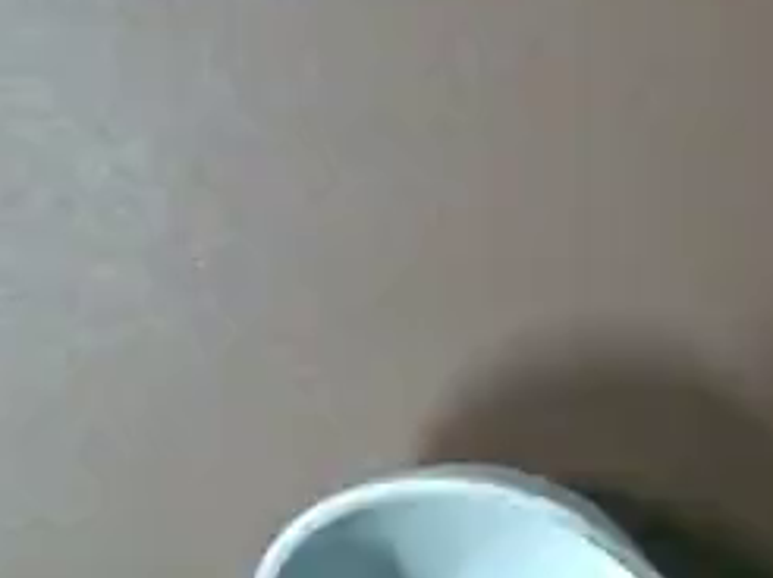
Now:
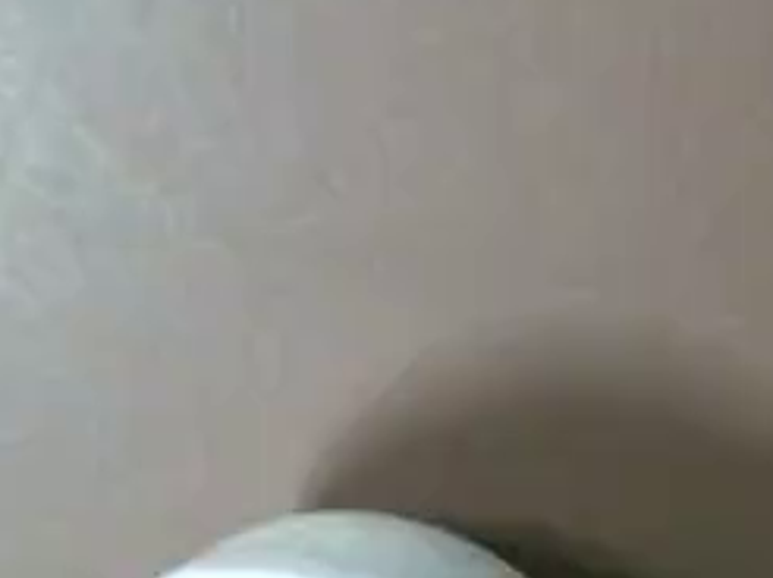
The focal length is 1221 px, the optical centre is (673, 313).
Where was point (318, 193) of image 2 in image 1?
[394, 219]
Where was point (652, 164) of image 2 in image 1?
[674, 181]
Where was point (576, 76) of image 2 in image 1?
[608, 109]
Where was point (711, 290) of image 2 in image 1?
[730, 287]
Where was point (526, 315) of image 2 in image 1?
[573, 317]
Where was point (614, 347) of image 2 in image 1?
[649, 341]
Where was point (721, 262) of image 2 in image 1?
[737, 262]
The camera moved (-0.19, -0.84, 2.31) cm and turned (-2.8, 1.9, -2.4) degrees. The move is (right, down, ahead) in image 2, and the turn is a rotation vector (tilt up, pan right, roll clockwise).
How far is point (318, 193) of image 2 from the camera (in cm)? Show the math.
Match in image 1: (394, 219)
Lens distortion: small
Without the rotation = (394, 219) rotated by (2.8, -1.9, 2.4) degrees = (355, 145)
Parallax in y = 145 - 193 = -48 px
Pixels from centre = 145 - 313 = -168 px
Depth = (focal length · move down - pixels from centre · move ahead) / parallax = (1221 · (-0.84) - (-168) · 2.31) / (-48) = (-1025.64 - (-388.08)) / (-48) = -637.56 / (-48) = 13.3 cm
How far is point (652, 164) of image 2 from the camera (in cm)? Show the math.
Match in image 1: (674, 181)
Lens distortion: small
Without the rotation = (674, 181) rotated by (2.8, -1.9, 2.4) degrees = (640, 120)
Parallax in y = 120 - 164 = -44 px
Pixels from centre = 120 - 313 = -193 px
Depth = (focal length · move down - pixels from centre · move ahead) / parallax = (1221 · (-0.84) - (-193) · 2.31) / (-44) = (-1025.64 - (-445.83)) / (-44) = -579.81 / (-44) = 13.2 cm
